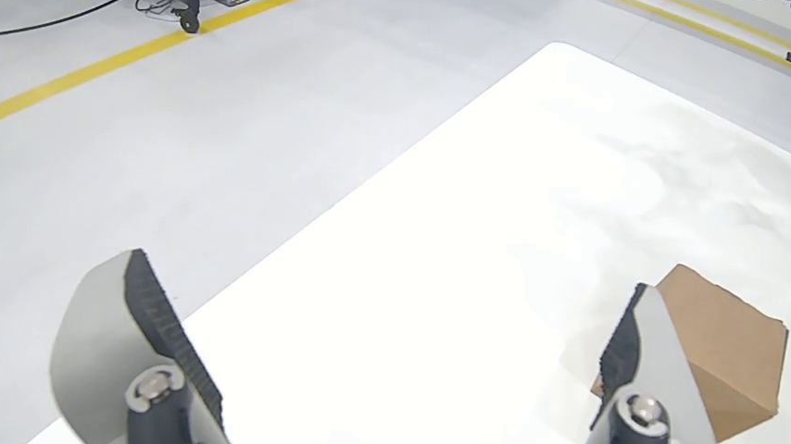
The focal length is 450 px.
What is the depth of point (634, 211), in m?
0.463
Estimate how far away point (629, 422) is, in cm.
8.0
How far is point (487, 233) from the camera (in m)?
0.413
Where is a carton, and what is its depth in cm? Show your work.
Position in the image: (729, 345)
Edges: (711, 282), (766, 420)
Size in the image = sqrt((766 - 711)^2 + (420 - 282)^2) = 149 px
Actual size: about 9.5 cm
Depth = focal length * actual size / size in the image = 450 * 9.5 / 149 = 28.7 cm
